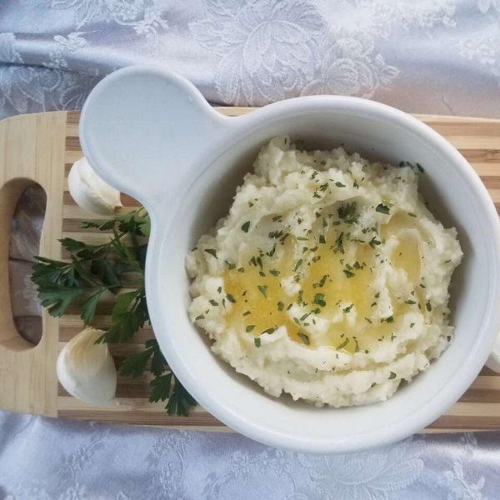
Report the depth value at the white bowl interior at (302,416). The camera is 35.7 cm from the white bowl interior at (302,416).
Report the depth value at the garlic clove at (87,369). The camera is 40.3 cm from the garlic clove at (87,369).
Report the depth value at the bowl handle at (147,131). The camera is 33.6 cm from the bowl handle at (147,131).
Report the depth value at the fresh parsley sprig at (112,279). The camera is 41.2 cm from the fresh parsley sprig at (112,279).
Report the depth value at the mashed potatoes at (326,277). The camera is 35.4 cm from the mashed potatoes at (326,277).
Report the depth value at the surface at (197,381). The camera is 34.5 cm from the surface at (197,381).
